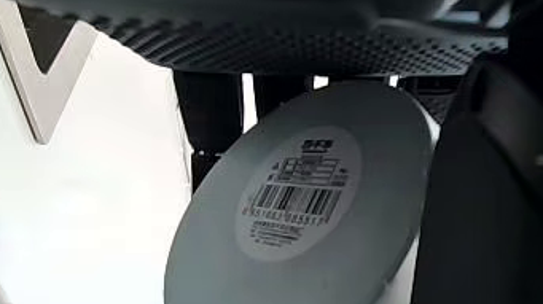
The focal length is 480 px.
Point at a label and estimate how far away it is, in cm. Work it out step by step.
Pixel: (301, 191)
Edge pixels: (250, 255), (349, 134)
Size in pixels = sqrt((349 - 250)^2 + (255 - 134)^2) = 156 px
True size ≈ 3.4 cm
Distance = focal length * true size / size in pixels = 480 * 3.4 / 156 = 10.5 cm
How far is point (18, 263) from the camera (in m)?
0.200
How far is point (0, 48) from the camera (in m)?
0.193
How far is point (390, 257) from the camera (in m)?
0.081
